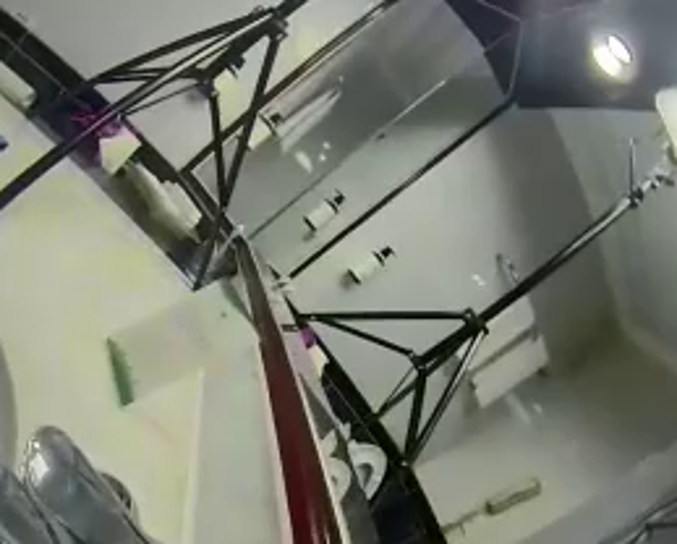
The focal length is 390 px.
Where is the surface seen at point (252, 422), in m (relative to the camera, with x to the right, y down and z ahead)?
(-0.077, 0.146, 0.368)

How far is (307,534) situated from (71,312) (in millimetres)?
308

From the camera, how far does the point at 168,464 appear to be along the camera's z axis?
313 millimetres

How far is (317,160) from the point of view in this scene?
1.471 metres

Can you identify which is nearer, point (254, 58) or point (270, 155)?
point (254, 58)

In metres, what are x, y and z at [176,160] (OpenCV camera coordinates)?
(-0.496, -0.387, 1.256)

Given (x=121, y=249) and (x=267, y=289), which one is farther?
(x=267, y=289)

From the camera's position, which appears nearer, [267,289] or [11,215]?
[11,215]

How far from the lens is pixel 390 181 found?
150.6 centimetres

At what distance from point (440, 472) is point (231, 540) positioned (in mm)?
1755

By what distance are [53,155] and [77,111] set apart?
982 mm

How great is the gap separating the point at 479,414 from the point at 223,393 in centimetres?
164.3

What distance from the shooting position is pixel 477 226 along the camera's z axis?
5.222ft

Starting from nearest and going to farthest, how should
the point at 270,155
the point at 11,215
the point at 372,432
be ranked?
the point at 11,215 < the point at 270,155 < the point at 372,432

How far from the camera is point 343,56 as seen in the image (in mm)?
1397

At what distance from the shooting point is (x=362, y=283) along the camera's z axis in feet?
5.006

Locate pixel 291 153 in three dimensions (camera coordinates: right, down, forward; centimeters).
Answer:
(-14.5, -41.5, 144.4)

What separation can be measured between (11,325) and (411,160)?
1.426m

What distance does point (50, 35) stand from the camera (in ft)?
3.350

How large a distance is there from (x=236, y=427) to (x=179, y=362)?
0.097 m

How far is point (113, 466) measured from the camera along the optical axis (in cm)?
24.3

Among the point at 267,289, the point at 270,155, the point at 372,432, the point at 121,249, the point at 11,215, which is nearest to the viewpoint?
the point at 11,215

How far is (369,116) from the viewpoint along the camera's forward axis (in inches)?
57.77
